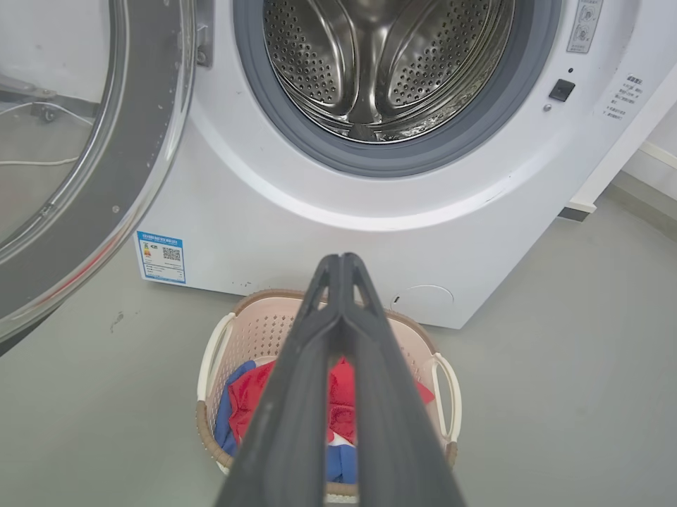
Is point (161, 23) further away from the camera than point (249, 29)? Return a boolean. False
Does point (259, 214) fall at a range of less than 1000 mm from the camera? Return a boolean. True
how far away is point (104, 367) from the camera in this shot Approximately 525 mm
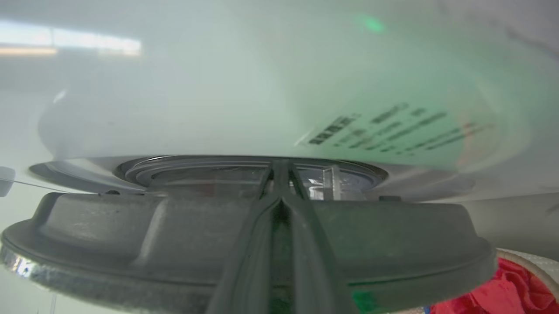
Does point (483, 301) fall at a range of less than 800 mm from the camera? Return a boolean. True
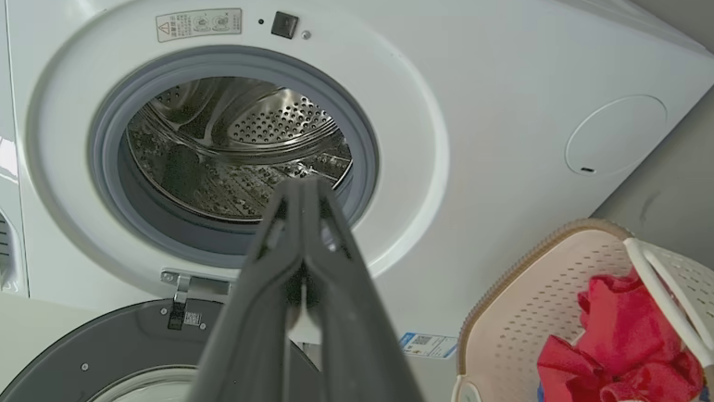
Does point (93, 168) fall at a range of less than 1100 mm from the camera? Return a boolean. True
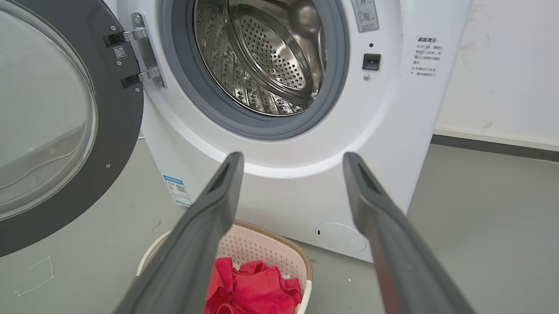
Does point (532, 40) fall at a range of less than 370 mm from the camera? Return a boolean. False
